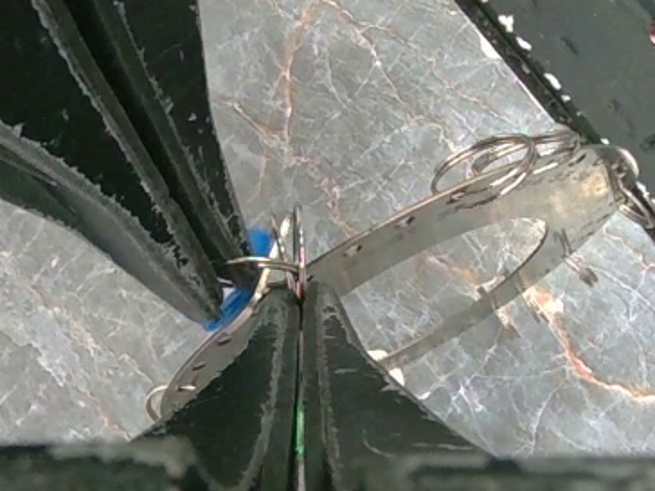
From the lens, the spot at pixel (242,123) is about 14.1 in away.
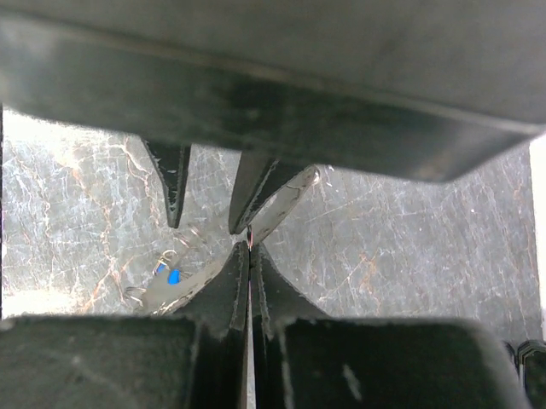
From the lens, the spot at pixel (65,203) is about 13.8 in away.
